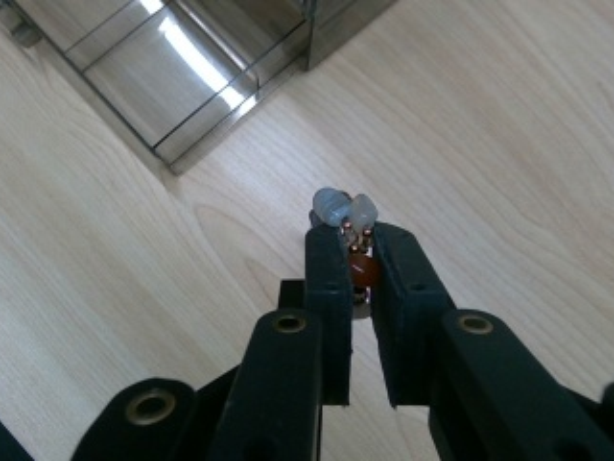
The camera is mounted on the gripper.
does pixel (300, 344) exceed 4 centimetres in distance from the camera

yep

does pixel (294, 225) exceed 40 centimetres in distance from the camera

nope

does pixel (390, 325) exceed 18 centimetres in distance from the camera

nope

